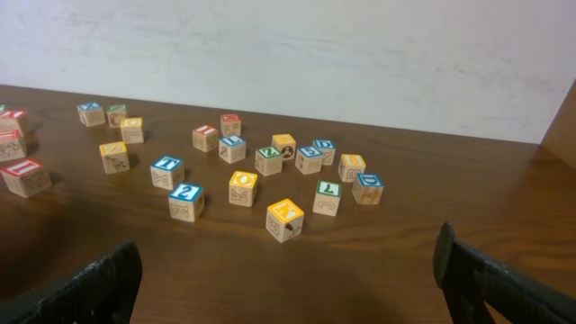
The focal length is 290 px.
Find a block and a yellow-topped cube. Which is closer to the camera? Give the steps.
Block: at (284, 215), depth ≈ 31.2 cm
Yellow-topped cube: at (243, 187), depth ≈ 35.0 cm
Comparison: 31.2 < 35.0
Answer: block
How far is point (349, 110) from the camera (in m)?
0.602
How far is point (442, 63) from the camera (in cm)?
54.6
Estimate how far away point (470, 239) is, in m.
0.350
